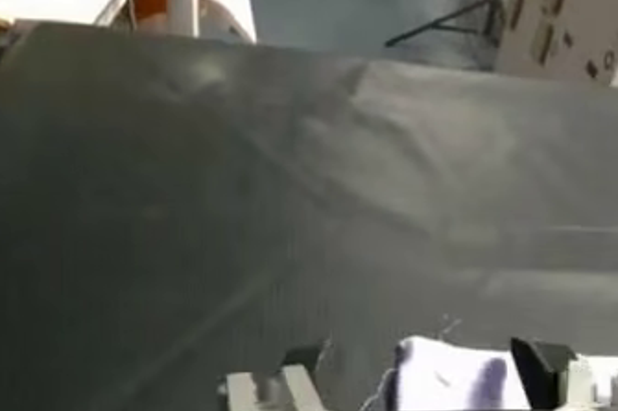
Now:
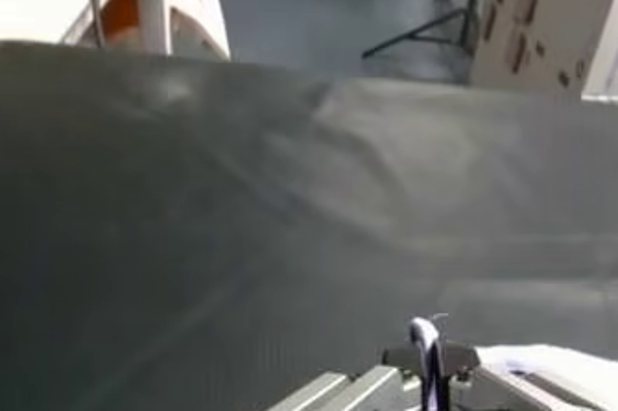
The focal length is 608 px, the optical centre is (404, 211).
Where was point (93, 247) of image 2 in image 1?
[131, 230]
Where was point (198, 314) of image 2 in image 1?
[237, 299]
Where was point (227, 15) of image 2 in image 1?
[254, 2]
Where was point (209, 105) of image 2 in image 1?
[244, 89]
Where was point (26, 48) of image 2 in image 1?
[62, 29]
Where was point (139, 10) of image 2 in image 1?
out of view
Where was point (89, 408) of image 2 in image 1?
[130, 392]
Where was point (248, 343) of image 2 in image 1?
[288, 330]
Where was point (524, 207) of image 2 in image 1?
[565, 197]
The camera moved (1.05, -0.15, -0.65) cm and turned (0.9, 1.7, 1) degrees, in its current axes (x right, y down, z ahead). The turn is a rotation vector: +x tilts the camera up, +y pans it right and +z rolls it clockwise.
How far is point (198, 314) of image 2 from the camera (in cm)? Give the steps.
Match in image 1: (237, 299)
Lens distortion: small
Corrected for the turn = (237, 299) rotated by (-0.9, -1.7, -1) degrees = (219, 313)
Shift in x = 219 − 198 = 21 px
Pixels from centre = 219 − 404 = -185 px
Depth = (focal length × move right − pixels from centre × move ahead) / shift = (608 × 1.05 − (-185) × (-0.65)) / 21 = (638.4 − 120.25) / 21 = 518.15 / 21 = 24.7 cm
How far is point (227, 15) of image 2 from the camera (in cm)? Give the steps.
Match in image 1: (254, 2)
Lens distortion: small
Corrected for the turn = (254, 2) rotated by (-0.9, -1.7, -1) degrees = (232, 14)
Shift in x = 232 − 227 = 5 px, too small to triangulate
Estimated depth ≈ 237.7 cm
